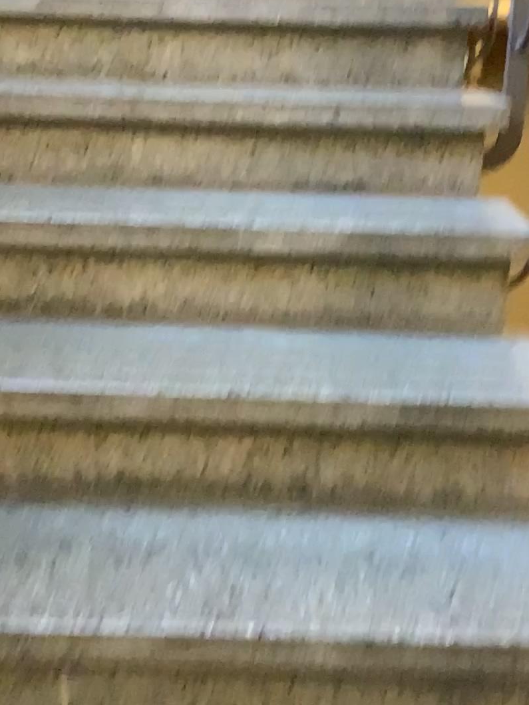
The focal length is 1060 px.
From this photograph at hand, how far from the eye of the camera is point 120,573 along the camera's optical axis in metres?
1.28

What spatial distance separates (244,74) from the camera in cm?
217

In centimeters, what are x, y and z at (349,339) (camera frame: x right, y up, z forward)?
(13, 2, 162)

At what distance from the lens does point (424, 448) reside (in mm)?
1438

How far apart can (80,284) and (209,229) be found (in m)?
0.23

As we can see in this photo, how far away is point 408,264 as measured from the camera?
1.67 metres

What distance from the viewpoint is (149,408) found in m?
1.46

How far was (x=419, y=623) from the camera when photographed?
3.86ft

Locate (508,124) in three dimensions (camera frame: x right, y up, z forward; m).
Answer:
(0.40, 0.37, 1.74)

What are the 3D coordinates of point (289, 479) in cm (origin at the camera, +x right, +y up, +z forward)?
(3, -17, 143)

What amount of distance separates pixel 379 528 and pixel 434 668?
27 cm

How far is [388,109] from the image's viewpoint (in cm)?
201

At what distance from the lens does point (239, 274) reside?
1669mm

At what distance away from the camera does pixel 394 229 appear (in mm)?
1711

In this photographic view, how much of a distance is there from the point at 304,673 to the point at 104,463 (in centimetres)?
42
